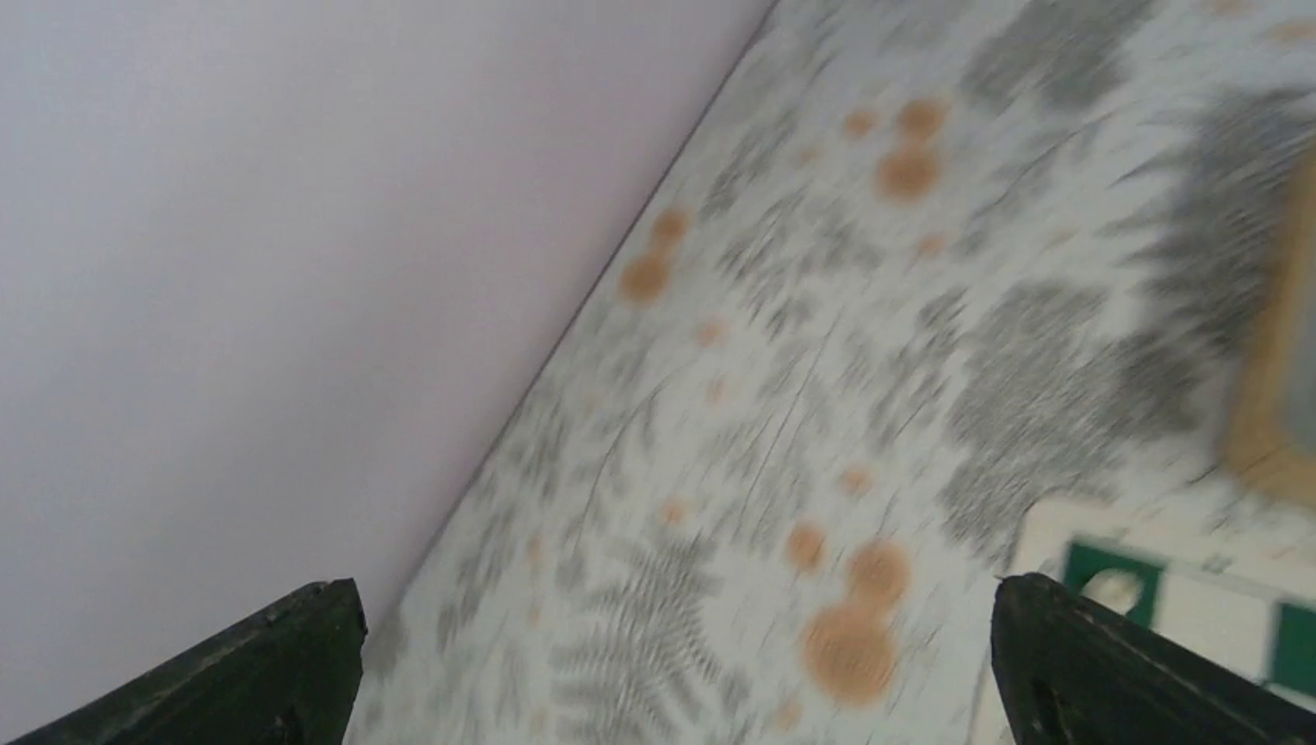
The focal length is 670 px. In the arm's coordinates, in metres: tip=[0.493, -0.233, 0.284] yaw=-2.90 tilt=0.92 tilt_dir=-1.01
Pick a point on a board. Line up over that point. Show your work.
Board: pixel (1226, 601)
Going straight down, the gripper lands at: (895, 649)
Offset right in the picture ~ 0.137 m
Offset up in the picture ~ 0.016 m
Picture right, in the arm's axes = (cos(yaw), sin(yaw)) = (cos(-2.90), sin(-2.90)) = (-0.971, -0.239)
Picture up, in the arm's axes = (-sin(yaw), cos(yaw)) = (0.239, -0.971)
Move = offset right * picture right + offset up * picture up = 0.137 * (-0.971, -0.239) + 0.016 * (0.239, -0.971) = (-0.129, -0.048) m
Goal = tip + move = (0.493, -0.233) + (-0.129, -0.048) = (0.364, -0.281) m
Length of the move = sqrt((-0.129)**2 + (-0.048)**2) = 0.138 m
Lined up before the move (within 0.02 m)? 0.138 >= 0.02, so no
